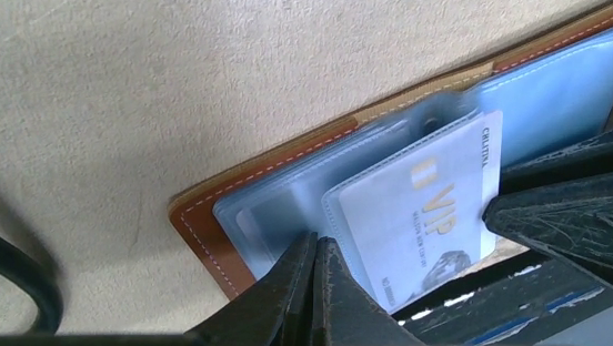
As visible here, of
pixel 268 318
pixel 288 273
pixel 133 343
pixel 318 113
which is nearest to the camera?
pixel 133 343

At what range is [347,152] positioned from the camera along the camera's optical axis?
134 mm

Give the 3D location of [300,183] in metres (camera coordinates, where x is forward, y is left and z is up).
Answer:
(0.134, 0.001, -0.003)

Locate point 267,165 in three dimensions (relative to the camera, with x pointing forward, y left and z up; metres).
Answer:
(0.132, 0.010, 0.002)

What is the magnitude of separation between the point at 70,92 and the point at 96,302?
0.07 m

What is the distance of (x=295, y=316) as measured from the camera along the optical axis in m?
0.09

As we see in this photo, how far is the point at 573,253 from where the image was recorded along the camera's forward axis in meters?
0.16

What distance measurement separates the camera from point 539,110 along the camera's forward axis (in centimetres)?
15.1

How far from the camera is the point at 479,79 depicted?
13.7cm

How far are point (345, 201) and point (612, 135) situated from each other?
0.319 ft

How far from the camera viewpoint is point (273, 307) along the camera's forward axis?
0.289ft

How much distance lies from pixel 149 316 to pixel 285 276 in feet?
0.25

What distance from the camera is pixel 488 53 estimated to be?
0.14m

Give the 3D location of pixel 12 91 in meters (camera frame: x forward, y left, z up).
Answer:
(0.097, 0.057, 0.016)

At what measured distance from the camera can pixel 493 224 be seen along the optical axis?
165 millimetres

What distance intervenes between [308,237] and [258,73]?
0.05 m

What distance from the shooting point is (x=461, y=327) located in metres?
0.27

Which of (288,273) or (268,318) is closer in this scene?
(268,318)

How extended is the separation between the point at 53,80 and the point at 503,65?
0.384ft

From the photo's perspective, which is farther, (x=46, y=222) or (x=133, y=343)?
(x=46, y=222)

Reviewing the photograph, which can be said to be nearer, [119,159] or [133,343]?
[133,343]

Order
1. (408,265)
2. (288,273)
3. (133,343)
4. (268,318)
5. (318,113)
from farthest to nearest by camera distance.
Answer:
(408,265) > (318,113) > (288,273) > (268,318) > (133,343)

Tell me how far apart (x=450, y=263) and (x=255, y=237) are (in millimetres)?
83
